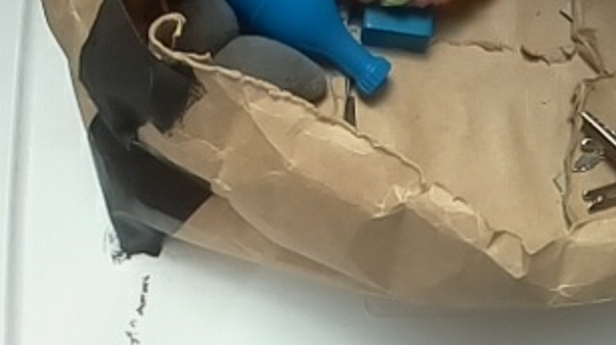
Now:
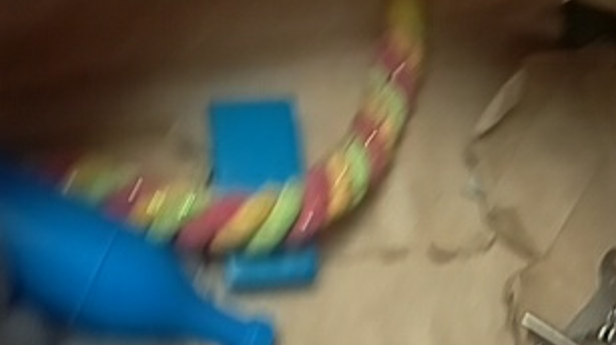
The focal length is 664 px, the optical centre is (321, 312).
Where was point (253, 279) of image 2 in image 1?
[382, 30]
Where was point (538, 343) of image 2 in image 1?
[589, 135]
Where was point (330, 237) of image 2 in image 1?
[446, 22]
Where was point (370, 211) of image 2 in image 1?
[482, 12]
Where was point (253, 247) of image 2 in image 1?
[388, 1]
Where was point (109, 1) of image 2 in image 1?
out of view
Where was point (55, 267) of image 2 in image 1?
out of view
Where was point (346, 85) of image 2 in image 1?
out of view
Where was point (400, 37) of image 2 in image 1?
out of view
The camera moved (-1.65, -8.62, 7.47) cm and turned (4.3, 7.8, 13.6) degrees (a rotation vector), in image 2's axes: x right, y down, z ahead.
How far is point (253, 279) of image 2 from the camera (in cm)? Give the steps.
In image 1: (382, 30)
Lens distortion: small
Corrected for the turn = (382, 30) rotated by (-4.3, -7.8, -13.6) degrees = (231, 90)
Shift in y = 90 − 279 = -189 px
Pixels from centre = 90 − 312 = -222 px
Depth = (focal length × move down − pixels from centre × move ahead) / shift = (664 × (-8.62) − (-222) × 7.47) / (-189) = (-5723.68 − (-1658.34)) / (-189) = -4065.34 / (-189) = 21.5 cm
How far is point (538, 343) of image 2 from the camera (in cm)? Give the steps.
In image 1: (589, 135)
Lens distortion: small
Corrected for the turn = (589, 135) rotated by (-4.3, -7.8, -13.6) degrees = (446, 149)
Shift in y = 149 − 343 = -194 px
Pixels from centre = 149 − 312 = -163 px
Depth = (focal length × move down − pixels from centre × move ahead) / shift = (664 × (-8.62) − (-163) × 7.47) / (-194) = (-5723.68 − (-1217.61)) / (-194) = -4506.07 / (-194) = 23.2 cm
